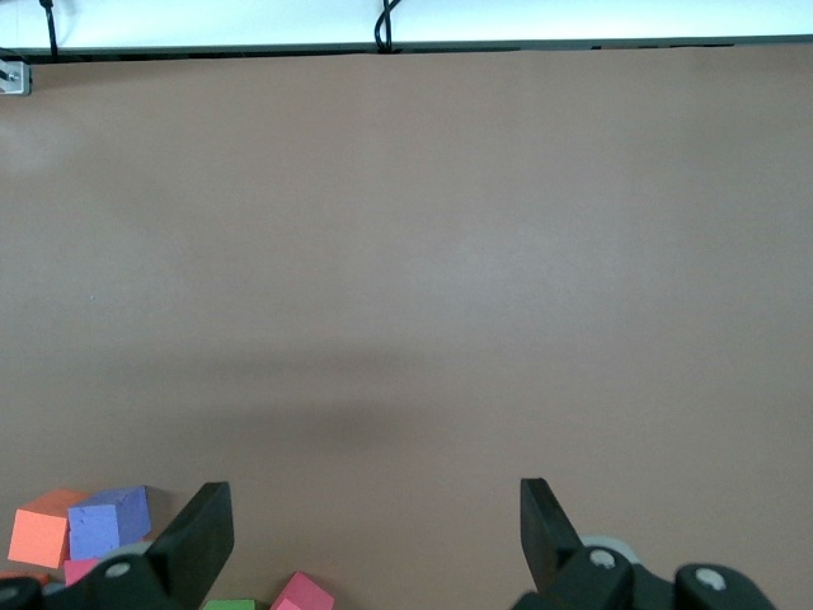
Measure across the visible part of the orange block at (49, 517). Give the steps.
Physical size: about 8.3 cm
Endpoints: (40, 564), (55, 491)
Size in the image = sqrt((55 - 40)^2 + (564 - 491)^2) = 75 px
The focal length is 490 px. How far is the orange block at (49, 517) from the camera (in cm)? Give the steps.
Distance = focal length * physical size / size in the image = 490 * 8.3 / 75 = 54.2 cm
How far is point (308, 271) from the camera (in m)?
0.618
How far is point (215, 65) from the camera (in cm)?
62.2
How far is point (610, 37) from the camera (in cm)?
59.8
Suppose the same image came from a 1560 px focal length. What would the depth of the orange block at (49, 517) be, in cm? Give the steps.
Distance = focal length * physical size / size in the image = 1560 * 8.3 / 75 = 172.6 cm
